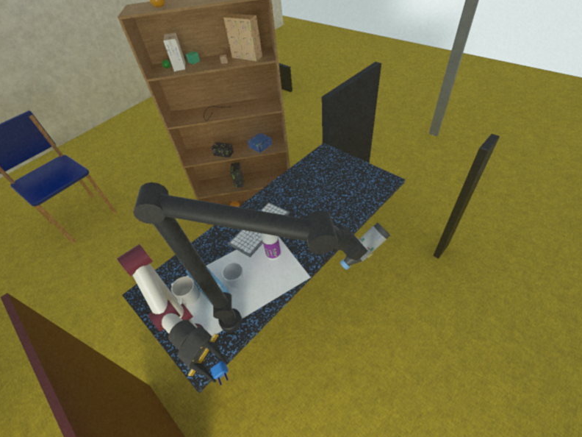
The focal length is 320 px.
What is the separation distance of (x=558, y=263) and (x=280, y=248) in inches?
75.67

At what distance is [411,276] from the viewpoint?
2091mm

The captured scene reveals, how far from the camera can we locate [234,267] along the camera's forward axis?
4.228ft

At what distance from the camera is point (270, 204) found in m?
1.561

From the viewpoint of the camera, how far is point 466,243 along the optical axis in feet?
7.312

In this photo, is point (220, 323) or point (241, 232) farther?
point (241, 232)

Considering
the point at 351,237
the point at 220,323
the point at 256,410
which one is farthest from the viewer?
the point at 256,410

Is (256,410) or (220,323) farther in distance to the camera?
(256,410)

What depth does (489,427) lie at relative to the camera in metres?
1.524

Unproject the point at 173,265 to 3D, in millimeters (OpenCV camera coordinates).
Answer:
(-517, 208, 1387)

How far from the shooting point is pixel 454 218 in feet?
6.118

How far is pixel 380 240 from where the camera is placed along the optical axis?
0.913 metres

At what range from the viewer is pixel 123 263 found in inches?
30.99

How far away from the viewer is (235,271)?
130.3 cm

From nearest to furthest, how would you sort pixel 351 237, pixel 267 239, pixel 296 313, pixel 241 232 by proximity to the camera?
pixel 351 237 → pixel 267 239 → pixel 241 232 → pixel 296 313

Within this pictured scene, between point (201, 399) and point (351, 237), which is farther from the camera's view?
point (201, 399)

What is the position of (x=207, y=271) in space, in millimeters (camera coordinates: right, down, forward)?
(-244, 154, 927)

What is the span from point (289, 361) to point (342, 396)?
33.3 cm

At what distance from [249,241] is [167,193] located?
0.719 metres

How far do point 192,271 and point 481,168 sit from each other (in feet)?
4.954

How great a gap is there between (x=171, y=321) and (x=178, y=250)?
0.191 m

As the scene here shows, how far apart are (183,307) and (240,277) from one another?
0.271 meters

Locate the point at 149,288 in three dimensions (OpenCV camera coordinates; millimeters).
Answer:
(-369, 181, 826)
